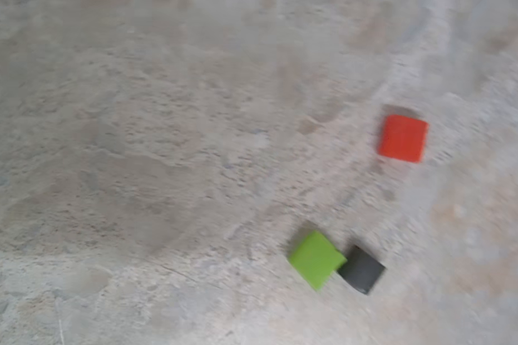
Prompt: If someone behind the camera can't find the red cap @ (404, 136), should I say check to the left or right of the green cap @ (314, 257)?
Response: right

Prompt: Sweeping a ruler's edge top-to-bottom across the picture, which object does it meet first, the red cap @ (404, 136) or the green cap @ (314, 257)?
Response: the red cap

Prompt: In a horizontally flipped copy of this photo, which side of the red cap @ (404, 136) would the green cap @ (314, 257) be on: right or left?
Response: right

